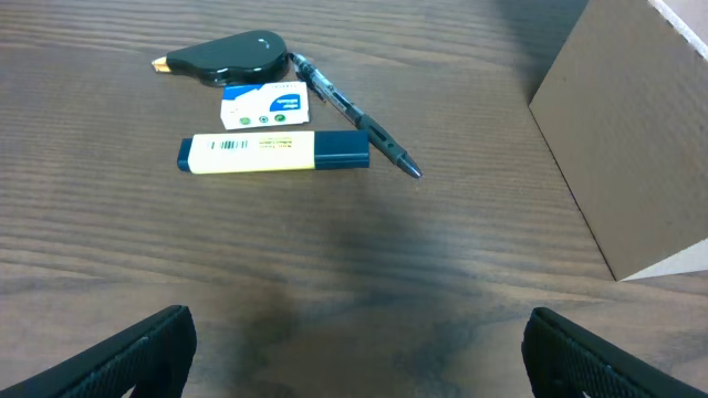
Q1. If I want the fingers aimed exactly at the yellow highlighter at (271, 152), how do I shift them without going forward?
A1. Left 5.1 cm, then up 0.3 cm

Q2. If I want the fingers aimed exactly at the black tape dispenser at (231, 58), how do I shift them without going forward?
A2. Left 8.9 cm, then up 5.1 cm

Q3. After going 10 cm forward, am I still short of the dark pen at (354, 114)?
A3. Yes

Q4. How far in front of the tool tip does the yellow highlighter at (271, 152) sit along the gripper's pointing direction, ignoring sideways offset?
A4. 13.5 cm

